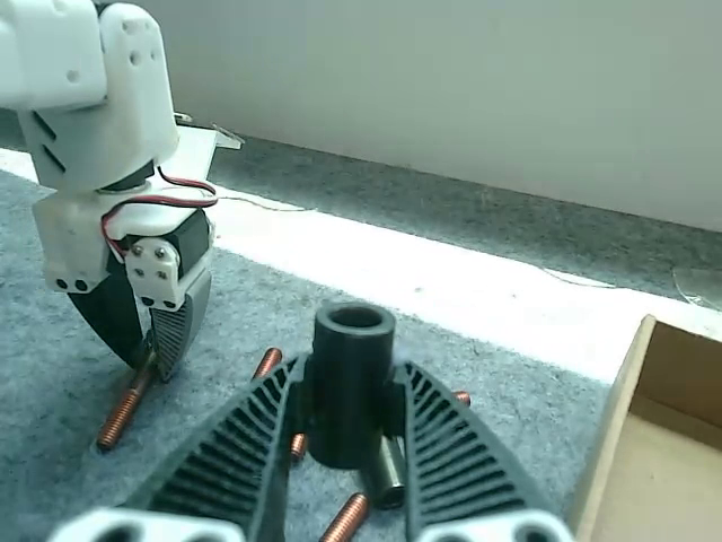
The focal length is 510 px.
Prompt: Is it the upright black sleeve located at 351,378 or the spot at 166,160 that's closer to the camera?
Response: Looks like the upright black sleeve located at 351,378.

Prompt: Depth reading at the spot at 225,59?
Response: Estimated at 52.1 centimetres.

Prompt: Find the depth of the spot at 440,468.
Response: 8.7 centimetres.

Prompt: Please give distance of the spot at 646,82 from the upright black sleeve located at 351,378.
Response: 37.3 centimetres or so.

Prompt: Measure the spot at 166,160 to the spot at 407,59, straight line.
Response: Somewhere around 27.3 centimetres.

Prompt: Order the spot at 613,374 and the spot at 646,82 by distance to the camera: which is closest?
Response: The spot at 613,374, by the look of it.

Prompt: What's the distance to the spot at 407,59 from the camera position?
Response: Depth: 44.3 centimetres.

